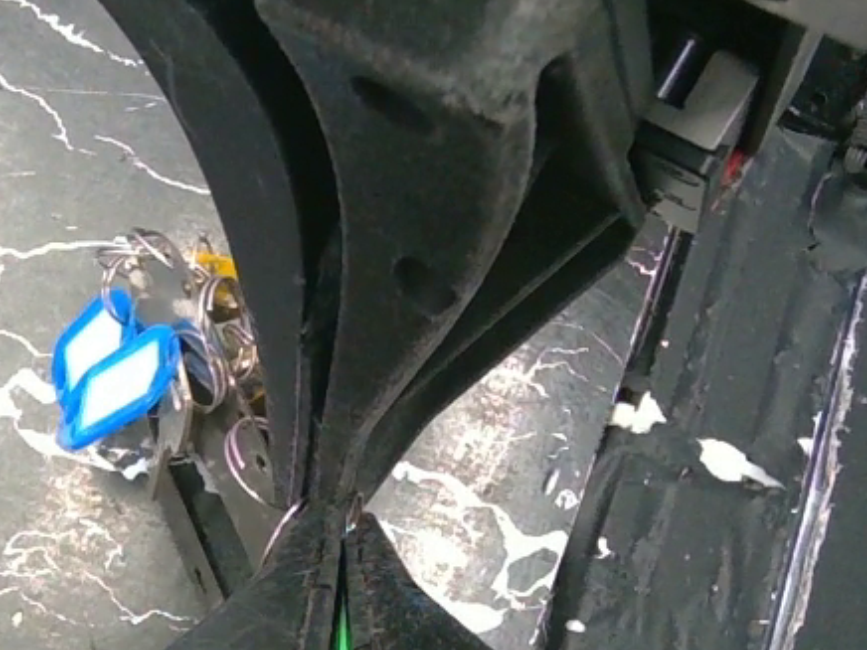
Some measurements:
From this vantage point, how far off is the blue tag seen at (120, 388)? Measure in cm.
It's roughly 21.9 cm from the lens.
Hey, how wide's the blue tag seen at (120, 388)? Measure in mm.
Around 18 mm, I'd say.
